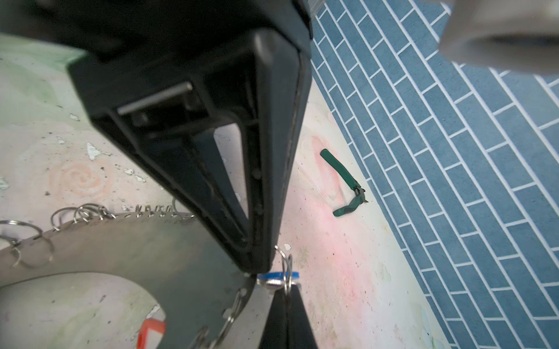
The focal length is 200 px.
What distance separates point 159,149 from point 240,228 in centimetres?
4.1

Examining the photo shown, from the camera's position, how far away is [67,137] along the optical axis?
173 millimetres

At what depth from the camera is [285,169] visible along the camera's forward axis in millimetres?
68

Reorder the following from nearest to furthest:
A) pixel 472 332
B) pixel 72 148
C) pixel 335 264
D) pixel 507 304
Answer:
pixel 72 148, pixel 335 264, pixel 507 304, pixel 472 332

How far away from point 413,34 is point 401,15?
63 mm

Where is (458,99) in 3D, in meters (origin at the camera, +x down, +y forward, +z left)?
(-0.186, 0.468, -0.414)

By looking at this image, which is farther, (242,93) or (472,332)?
(472,332)

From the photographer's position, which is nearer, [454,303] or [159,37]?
[159,37]

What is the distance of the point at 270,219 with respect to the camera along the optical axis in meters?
0.069

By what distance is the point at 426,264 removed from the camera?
0.545m

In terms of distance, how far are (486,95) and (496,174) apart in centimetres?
16.7

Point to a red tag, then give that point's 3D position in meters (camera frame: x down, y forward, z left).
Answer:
(151, 329), at (0.109, 0.155, 0.105)

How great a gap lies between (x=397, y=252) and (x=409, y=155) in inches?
9.81

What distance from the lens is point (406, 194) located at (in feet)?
1.837

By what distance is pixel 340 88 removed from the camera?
65.2 cm

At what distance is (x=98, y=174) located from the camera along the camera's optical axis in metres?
0.176

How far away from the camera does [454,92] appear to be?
18.56 inches

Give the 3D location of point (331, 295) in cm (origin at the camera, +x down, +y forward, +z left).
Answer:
(16.2, 30.2, -7.1)
